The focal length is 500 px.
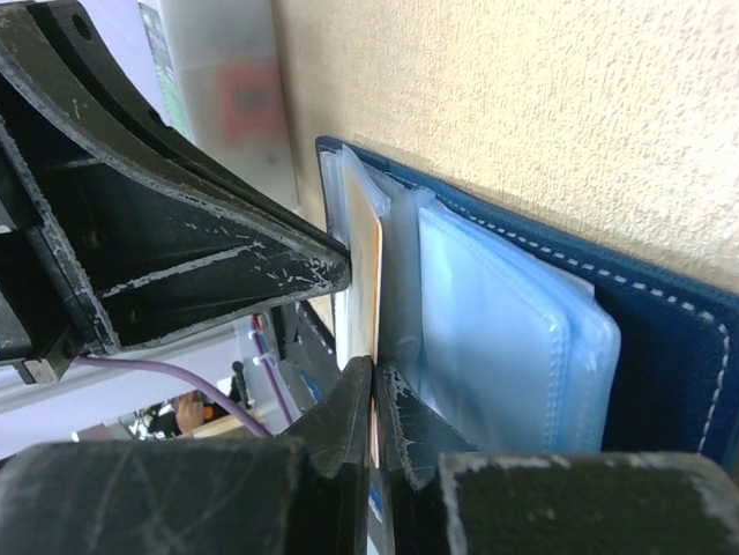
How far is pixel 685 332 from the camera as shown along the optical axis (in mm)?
70

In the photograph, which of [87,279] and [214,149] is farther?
[214,149]

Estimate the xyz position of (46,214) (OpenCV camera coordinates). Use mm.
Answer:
(-88, -17, 138)

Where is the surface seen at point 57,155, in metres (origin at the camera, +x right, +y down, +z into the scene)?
(-0.085, -0.033, 0.138)

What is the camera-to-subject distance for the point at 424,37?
0.112m

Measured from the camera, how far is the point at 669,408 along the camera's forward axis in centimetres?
7.6

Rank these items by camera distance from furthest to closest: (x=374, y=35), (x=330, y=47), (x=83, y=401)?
1. (x=83, y=401)
2. (x=330, y=47)
3. (x=374, y=35)

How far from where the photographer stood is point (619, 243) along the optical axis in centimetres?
7.9

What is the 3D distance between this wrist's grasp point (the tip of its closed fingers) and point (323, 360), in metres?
0.144

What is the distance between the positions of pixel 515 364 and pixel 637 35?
0.188 ft

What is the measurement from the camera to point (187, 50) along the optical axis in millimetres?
192

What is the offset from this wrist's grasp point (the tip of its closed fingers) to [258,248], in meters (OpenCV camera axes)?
(-0.039, -0.038, 0.019)

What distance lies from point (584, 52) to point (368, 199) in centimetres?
7.3

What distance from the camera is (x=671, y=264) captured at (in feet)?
0.235

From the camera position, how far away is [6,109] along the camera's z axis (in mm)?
126

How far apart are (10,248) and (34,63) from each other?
0.050 meters

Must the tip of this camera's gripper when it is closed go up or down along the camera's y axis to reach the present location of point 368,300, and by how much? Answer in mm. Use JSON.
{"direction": "up", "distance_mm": 21}

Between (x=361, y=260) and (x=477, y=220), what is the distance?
0.058 meters

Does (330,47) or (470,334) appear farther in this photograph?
(330,47)

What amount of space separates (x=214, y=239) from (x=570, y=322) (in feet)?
0.388

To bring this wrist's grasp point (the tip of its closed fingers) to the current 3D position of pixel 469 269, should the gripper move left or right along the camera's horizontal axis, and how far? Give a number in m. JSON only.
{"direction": "right", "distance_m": 0.019}

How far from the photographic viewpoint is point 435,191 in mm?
122

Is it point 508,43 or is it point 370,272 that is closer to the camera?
point 508,43

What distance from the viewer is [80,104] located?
0.135 m

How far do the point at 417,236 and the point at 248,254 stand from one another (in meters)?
0.067

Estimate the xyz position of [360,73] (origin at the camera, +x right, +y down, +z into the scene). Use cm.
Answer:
(-0.2, -5.9, 14.6)

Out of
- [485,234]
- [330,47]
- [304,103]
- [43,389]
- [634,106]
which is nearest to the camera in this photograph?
[634,106]
